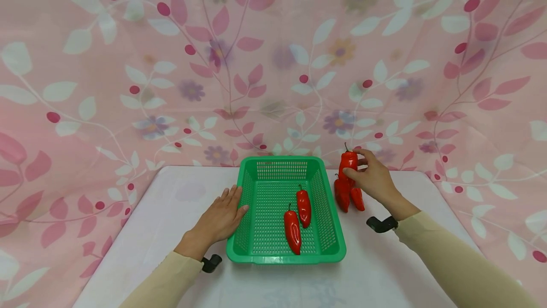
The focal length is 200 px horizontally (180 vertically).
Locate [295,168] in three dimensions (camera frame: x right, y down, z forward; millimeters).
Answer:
(69, 54, 686)

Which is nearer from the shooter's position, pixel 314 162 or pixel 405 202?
pixel 405 202

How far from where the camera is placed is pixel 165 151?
73.2 cm

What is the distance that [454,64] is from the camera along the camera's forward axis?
18.54 inches

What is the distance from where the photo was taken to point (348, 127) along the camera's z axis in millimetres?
623

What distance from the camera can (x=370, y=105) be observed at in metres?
0.568

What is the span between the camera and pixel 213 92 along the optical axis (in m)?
0.557

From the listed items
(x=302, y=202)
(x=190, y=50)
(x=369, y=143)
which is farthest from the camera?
(x=369, y=143)

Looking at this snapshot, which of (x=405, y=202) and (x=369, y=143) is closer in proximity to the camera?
(x=405, y=202)

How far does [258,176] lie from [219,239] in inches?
11.79

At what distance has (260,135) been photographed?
0.657 m

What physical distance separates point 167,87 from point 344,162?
526 millimetres

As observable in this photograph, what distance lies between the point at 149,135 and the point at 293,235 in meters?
0.557

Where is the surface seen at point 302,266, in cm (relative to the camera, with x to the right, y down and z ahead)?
(6.8, 31.2, 50.2)

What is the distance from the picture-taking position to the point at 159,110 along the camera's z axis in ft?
1.939

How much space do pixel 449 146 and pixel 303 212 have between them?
501 millimetres

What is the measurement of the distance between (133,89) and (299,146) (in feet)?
1.662

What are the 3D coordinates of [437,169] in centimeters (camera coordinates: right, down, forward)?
(55.7, 5.7, 68.4)

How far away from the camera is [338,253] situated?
1.408 feet

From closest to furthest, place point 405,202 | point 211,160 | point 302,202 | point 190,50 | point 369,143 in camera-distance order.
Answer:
point 405,202, point 190,50, point 302,202, point 369,143, point 211,160

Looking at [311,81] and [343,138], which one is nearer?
[311,81]

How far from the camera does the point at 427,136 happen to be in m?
0.641

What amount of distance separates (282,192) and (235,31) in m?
0.506
